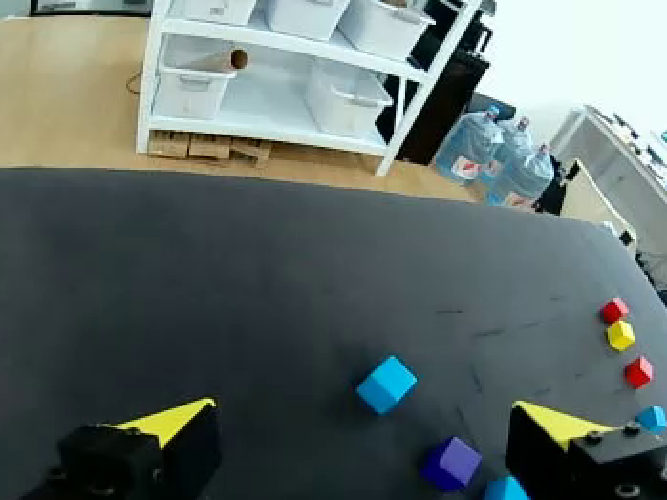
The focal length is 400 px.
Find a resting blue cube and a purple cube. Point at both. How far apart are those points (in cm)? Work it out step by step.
Resting blue cube: at (392, 380), depth ≈ 29.5 cm
Purple cube: at (451, 462), depth ≈ 26.5 cm
Offset across the image ≈ 7.2 cm
Depth offset = 29.5 − 26.5 = 3.0 cm
Distance = √(offset across the image² + depth offset²) = √(7.2² + 3.0²) = 7.8 cm
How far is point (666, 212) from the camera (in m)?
2.380
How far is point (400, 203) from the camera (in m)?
0.510
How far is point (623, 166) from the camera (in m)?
2.557
